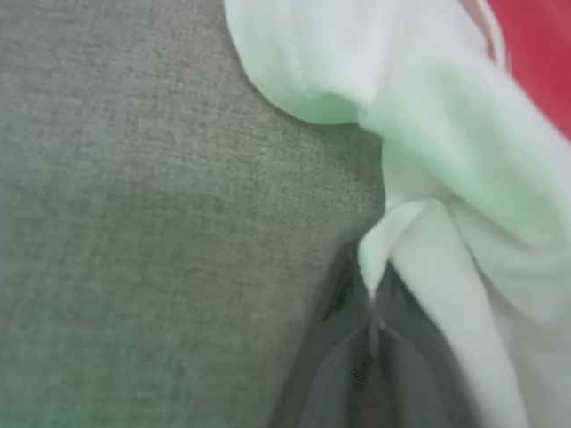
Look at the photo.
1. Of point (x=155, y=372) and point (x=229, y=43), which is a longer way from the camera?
point (x=229, y=43)
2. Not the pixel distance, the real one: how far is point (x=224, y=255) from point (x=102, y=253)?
about 2.0 cm
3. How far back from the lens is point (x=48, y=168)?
about 8.8 cm
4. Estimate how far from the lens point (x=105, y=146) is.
about 9.0 cm
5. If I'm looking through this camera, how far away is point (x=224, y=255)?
about 8.3 cm
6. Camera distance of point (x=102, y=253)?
about 8.3 cm
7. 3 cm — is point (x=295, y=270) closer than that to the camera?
no
